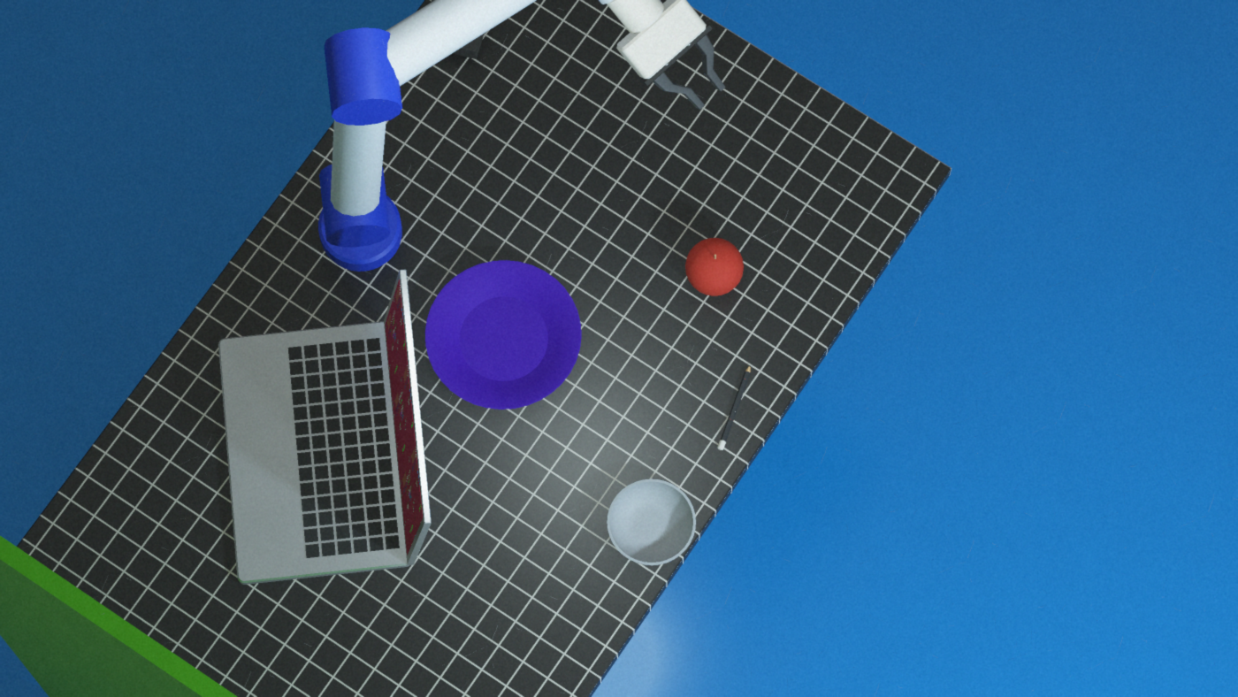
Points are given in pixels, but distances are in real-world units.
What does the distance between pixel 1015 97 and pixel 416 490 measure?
141.2 cm

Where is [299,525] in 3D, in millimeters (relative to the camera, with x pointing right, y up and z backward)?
(-380, -211, -4115)

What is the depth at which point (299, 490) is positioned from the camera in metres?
4.128

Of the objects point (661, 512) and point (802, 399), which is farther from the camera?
point (802, 399)

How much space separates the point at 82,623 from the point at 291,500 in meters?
0.572

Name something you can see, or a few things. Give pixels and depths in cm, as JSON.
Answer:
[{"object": "plate", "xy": [503, 334], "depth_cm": 419.4}, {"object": "laptop", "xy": [325, 448], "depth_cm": 414.3}]

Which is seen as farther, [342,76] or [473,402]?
[473,402]

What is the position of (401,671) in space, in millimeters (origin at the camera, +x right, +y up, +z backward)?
(-255, -380, -4074)

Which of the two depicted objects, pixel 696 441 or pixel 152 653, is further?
pixel 696 441

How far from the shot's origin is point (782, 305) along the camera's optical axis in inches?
165.67

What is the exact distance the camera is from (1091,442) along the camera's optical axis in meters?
4.851

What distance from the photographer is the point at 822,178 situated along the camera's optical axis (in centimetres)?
425.7

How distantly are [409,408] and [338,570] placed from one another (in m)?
0.239

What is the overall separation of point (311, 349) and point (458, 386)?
184mm

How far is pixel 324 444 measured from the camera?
4144 millimetres

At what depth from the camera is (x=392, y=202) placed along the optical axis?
4.215 metres

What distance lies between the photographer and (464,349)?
13.740ft

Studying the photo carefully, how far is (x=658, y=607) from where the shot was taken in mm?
4782
